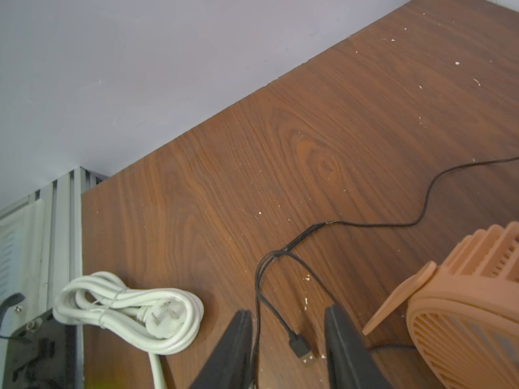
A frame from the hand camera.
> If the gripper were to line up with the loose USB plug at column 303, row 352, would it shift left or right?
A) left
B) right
B
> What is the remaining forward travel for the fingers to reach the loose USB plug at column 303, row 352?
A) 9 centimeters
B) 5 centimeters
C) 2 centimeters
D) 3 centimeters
B
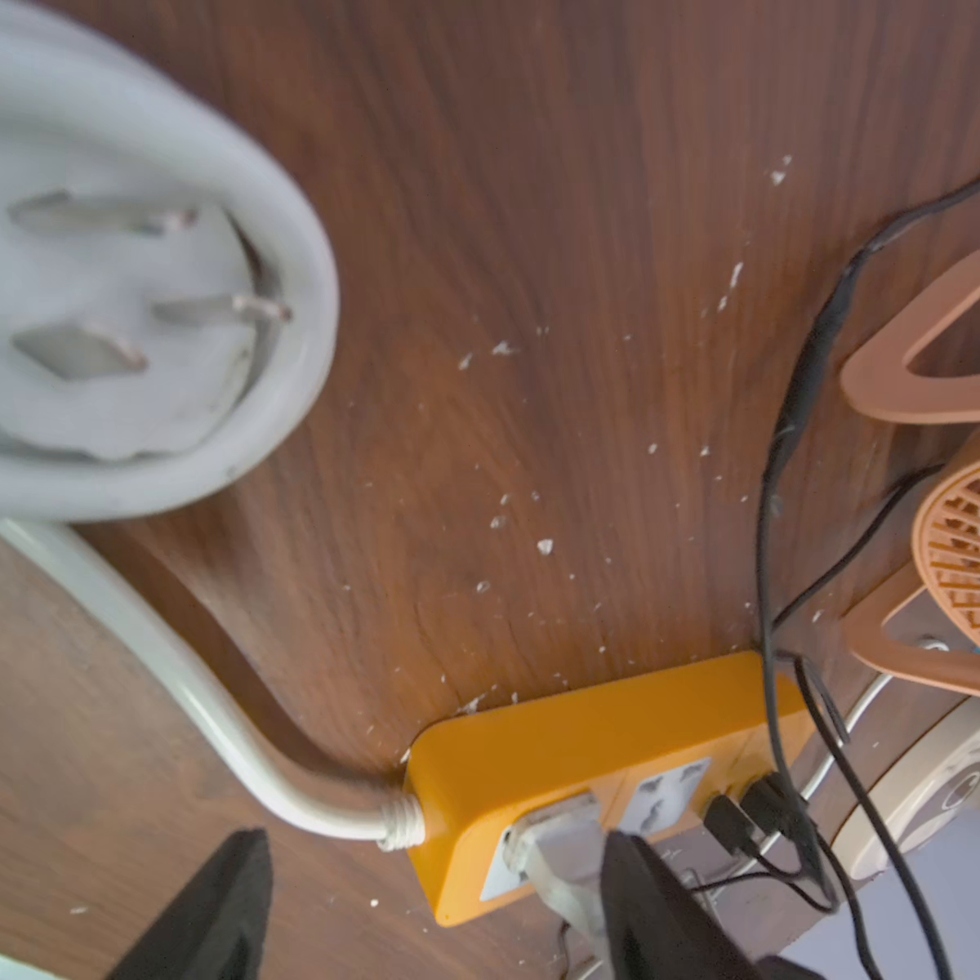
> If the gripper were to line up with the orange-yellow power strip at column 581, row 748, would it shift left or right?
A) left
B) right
B
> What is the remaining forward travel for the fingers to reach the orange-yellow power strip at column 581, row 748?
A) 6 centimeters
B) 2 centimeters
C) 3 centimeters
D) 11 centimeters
A
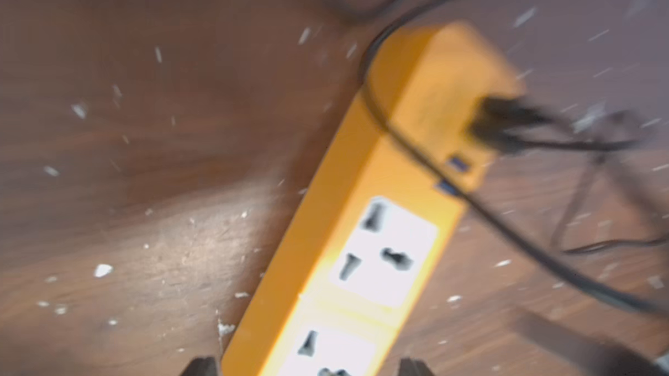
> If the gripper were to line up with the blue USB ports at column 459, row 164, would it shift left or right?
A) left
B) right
B
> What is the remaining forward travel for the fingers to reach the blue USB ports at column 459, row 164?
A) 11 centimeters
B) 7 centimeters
B
